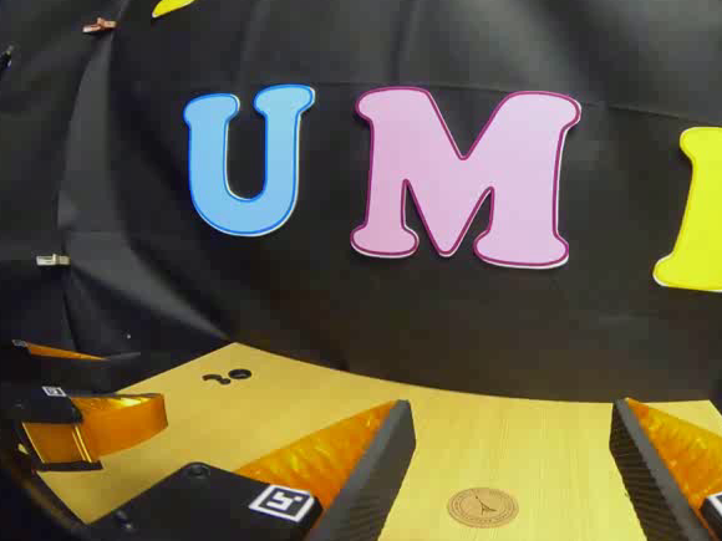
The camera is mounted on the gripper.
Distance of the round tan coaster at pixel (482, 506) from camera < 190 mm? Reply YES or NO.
NO
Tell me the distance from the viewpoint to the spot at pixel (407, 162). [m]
Its depth is about 0.67 m.
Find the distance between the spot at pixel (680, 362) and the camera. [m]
Approximately 0.57 m.
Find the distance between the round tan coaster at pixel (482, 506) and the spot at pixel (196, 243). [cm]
Estimated: 86 cm.
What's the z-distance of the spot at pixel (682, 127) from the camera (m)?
It's roughly 0.45 m from the lens.
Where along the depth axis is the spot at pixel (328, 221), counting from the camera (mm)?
I'd say 770 mm.
